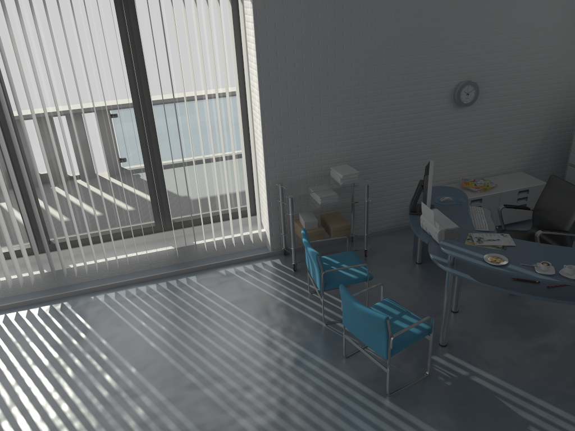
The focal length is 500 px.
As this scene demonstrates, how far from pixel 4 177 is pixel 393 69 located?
4.00 meters

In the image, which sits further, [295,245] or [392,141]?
[392,141]

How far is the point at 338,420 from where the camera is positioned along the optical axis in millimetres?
3375

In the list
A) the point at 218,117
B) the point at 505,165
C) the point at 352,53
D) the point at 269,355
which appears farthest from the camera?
the point at 505,165

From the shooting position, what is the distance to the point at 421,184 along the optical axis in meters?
4.37

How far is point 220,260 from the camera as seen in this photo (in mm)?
5407

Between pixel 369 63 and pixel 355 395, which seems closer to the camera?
pixel 355 395

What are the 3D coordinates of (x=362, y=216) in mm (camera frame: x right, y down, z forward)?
(846, 16, 5621)

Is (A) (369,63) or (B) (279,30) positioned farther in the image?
(A) (369,63)

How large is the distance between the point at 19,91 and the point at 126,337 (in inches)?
97.8

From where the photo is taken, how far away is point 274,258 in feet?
17.6

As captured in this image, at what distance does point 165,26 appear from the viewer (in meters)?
4.77

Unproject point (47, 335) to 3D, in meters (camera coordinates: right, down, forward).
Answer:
(-2.11, 1.05, 4.37)

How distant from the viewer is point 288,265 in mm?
5227

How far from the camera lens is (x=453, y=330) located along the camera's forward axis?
4148mm

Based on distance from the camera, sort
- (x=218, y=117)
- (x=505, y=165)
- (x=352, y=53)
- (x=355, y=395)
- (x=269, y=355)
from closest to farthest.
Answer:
(x=355, y=395) → (x=269, y=355) → (x=352, y=53) → (x=218, y=117) → (x=505, y=165)

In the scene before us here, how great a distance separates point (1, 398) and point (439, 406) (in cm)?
319

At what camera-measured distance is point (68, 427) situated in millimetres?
3434

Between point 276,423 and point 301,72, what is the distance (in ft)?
10.2

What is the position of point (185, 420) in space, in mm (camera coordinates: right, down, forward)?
(-705, 1415, 3443)

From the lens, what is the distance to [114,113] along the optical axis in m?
4.95

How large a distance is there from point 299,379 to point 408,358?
2.87 feet

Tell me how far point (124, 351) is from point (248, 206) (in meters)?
1.91
